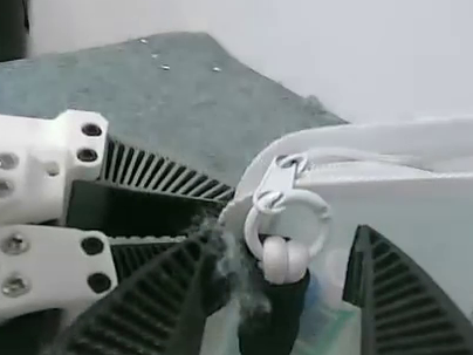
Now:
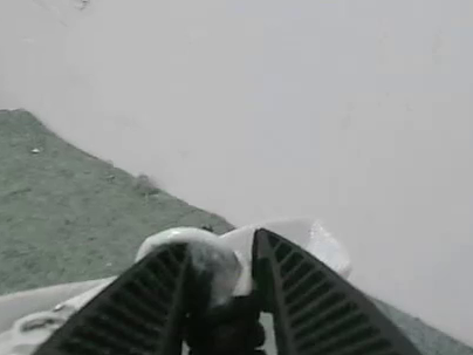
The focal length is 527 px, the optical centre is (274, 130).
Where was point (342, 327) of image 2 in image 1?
on the gripper
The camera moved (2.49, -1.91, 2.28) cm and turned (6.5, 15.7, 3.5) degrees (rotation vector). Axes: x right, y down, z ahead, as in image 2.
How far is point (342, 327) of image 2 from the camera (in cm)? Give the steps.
Same point in image 1: it moves with the camera, so can't triangulate
Depth by eye: about 9.4 cm
